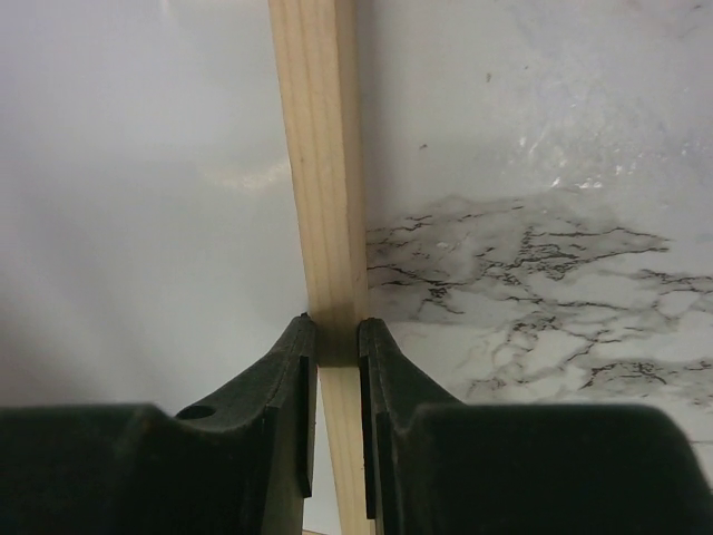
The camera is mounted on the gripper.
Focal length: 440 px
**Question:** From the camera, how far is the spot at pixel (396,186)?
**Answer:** ~0.130 metres

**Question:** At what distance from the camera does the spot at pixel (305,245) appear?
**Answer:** ~0.127 metres

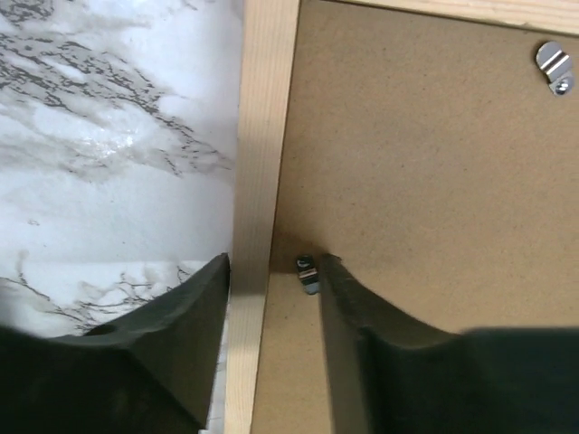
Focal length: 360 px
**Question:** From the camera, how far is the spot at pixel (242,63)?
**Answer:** ~0.109 metres

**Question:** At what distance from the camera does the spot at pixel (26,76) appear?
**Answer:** ~0.112 metres

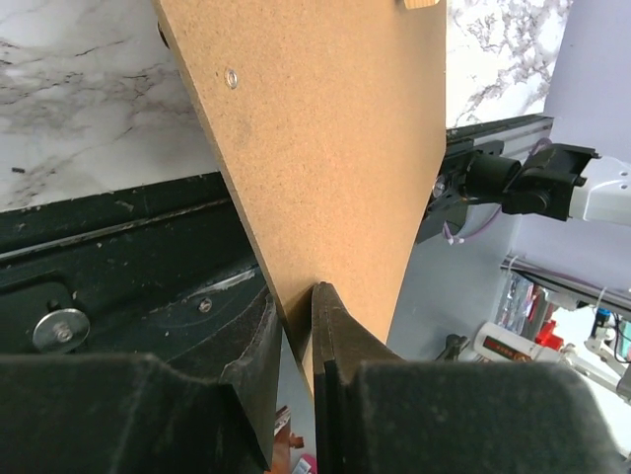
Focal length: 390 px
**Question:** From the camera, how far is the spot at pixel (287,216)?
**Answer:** ~0.133 metres

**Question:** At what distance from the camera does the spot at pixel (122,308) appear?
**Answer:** ~0.263 metres

